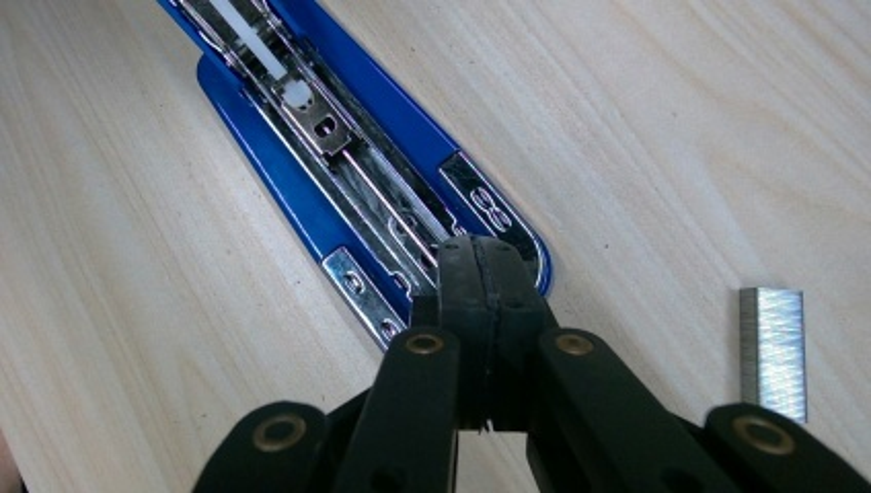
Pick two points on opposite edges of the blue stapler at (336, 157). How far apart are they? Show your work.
Actual size ≈ 5.2 cm
Opposite edges: (278, 201), (411, 101)
Apparent size = √((411 − 278)² + (201 − 101)²) = 166 px
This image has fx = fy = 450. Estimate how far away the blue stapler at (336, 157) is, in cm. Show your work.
Distance = focal length × actual size / apparent size = 450 × 5.2 / 166 = 14.1 cm
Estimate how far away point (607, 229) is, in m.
0.138
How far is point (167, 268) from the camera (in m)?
0.150
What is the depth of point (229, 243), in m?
0.149
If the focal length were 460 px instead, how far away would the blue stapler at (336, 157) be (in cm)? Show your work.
Distance = focal length × actual size / apparent size = 460 × 5.2 / 166 = 14.4 cm
